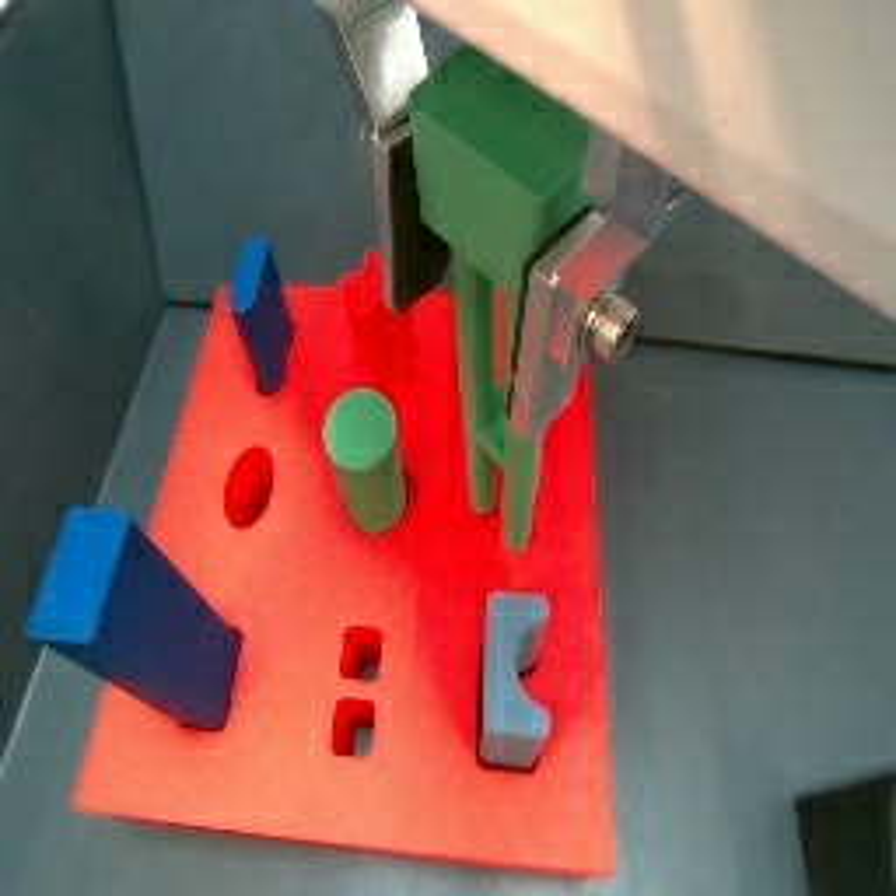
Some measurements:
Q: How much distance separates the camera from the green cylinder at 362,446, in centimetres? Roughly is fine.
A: Roughly 24 centimetres.
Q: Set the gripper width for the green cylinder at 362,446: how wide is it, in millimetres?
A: My estimate is 30 millimetres.
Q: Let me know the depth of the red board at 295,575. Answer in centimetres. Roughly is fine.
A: About 27 centimetres from the camera.
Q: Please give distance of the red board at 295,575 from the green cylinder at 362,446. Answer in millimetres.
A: Around 68 millimetres.
